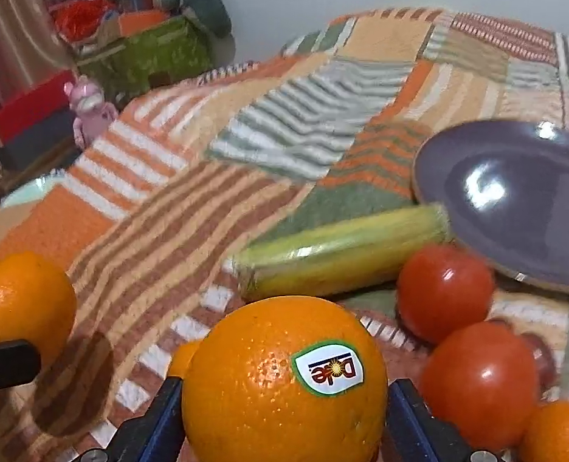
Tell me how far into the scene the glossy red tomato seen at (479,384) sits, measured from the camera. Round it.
about 4 inches
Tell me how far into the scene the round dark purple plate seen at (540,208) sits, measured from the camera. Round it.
about 9 inches
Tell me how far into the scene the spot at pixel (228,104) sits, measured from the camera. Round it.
about 14 inches
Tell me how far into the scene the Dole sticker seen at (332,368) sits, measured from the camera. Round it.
about 4 inches
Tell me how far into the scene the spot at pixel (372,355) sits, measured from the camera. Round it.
about 4 inches
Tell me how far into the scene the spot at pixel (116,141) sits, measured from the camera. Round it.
about 13 inches
